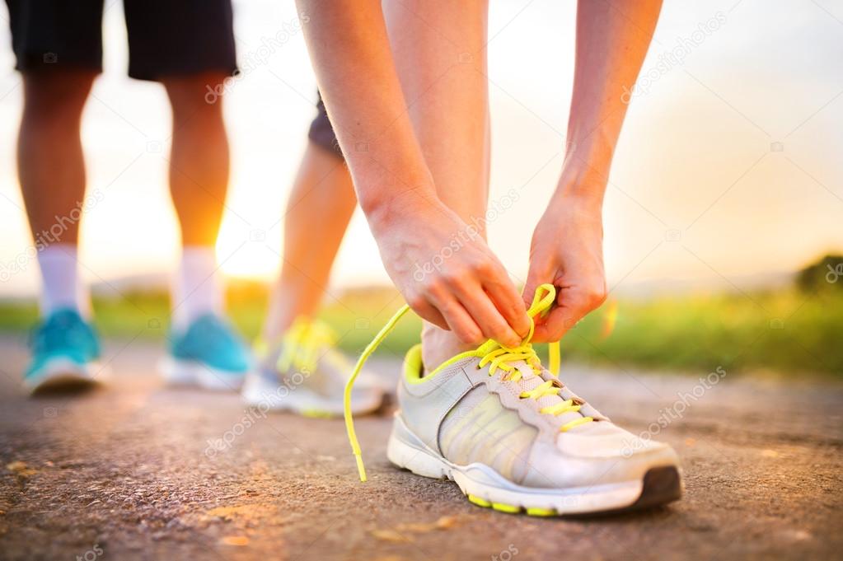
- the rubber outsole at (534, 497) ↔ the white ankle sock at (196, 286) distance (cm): 80.9
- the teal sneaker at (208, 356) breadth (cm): 11.2
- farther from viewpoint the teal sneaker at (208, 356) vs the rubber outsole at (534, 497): teal sneaker
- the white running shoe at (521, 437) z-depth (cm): 76.7
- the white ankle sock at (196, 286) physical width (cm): 7.4
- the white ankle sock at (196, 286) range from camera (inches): 55.2
